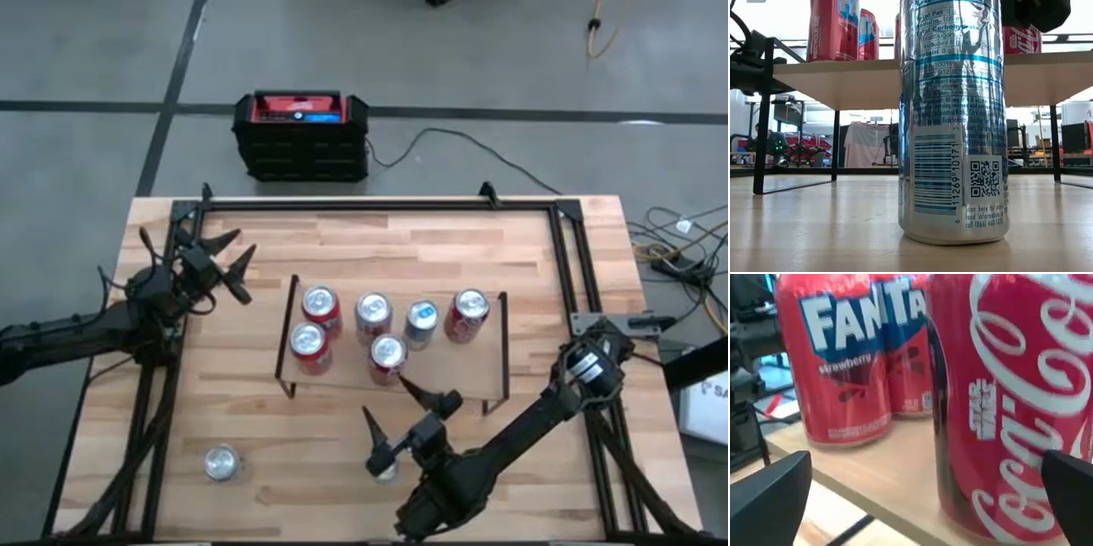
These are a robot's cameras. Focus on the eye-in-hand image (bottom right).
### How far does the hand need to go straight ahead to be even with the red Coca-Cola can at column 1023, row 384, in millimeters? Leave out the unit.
6

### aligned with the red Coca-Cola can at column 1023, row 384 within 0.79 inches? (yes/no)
No.

